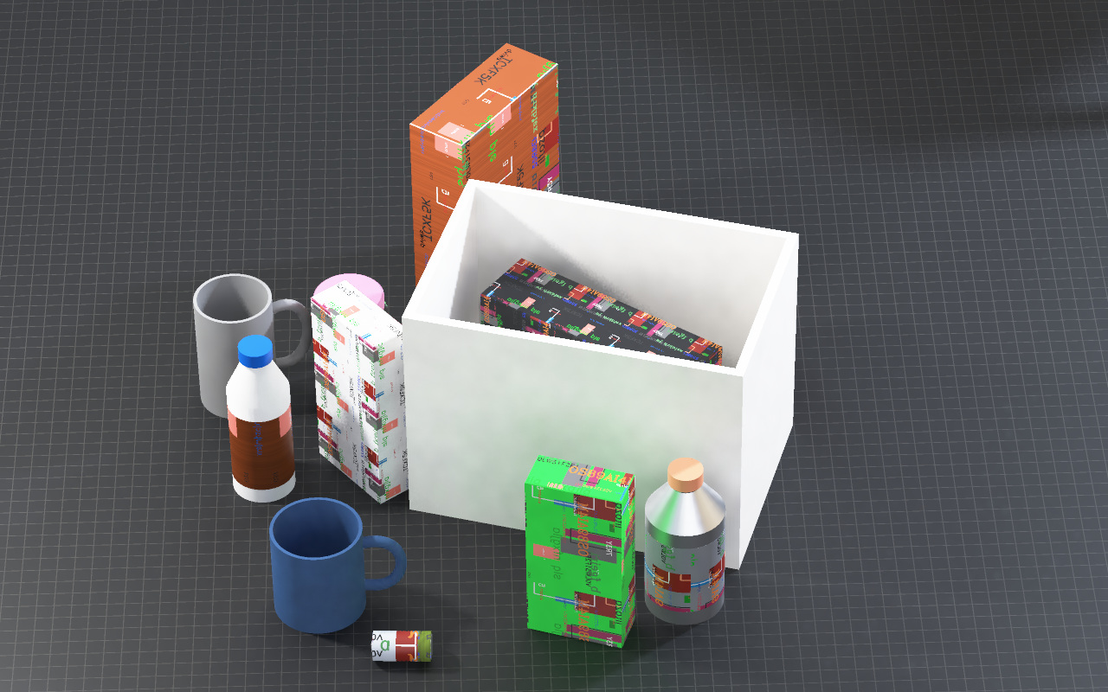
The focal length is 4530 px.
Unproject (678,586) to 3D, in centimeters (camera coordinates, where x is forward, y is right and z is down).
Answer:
(386.0, 10.6, 20.5)

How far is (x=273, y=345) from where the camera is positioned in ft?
13.392

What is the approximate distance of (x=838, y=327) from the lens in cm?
419.4

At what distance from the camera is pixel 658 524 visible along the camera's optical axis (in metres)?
3.830

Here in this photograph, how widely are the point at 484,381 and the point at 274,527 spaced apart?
0.218 metres

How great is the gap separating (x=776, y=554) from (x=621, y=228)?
12.50 inches

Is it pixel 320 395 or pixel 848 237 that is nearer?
pixel 320 395

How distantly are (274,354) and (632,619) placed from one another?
445 mm

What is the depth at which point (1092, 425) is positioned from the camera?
4084mm

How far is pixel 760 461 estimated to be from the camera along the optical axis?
395.4 centimetres

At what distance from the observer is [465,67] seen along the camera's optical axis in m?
4.511

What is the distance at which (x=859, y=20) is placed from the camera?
456.6 centimetres

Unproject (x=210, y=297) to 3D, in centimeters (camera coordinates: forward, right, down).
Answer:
(408.6, -31.0, -4.4)

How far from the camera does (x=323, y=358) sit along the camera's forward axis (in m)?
3.979

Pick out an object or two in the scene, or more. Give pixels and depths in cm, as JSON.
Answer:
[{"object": "battery", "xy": [402, 645], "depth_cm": 384.0}, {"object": "mug", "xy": [324, 565], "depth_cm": 383.5}]

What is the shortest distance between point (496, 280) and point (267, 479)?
0.880 ft

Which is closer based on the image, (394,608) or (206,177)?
(394,608)
